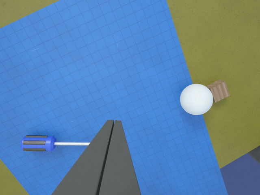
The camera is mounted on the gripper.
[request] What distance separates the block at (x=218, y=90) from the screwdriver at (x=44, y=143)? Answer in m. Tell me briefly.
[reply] Just about 0.26 meters.
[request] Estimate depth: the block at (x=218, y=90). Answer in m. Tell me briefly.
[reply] 0.26 meters from the camera.
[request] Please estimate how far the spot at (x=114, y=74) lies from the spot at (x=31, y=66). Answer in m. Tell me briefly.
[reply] About 0.11 meters apart.
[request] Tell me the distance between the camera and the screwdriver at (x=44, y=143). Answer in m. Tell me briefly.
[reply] Estimated at 0.25 meters.
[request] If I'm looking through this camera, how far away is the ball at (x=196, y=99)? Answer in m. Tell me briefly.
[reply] 0.23 meters, roughly.
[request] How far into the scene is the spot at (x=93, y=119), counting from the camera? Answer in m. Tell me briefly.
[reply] It's roughly 0.27 meters from the lens.
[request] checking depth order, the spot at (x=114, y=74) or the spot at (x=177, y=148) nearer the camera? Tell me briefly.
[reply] The spot at (x=114, y=74) is closest.
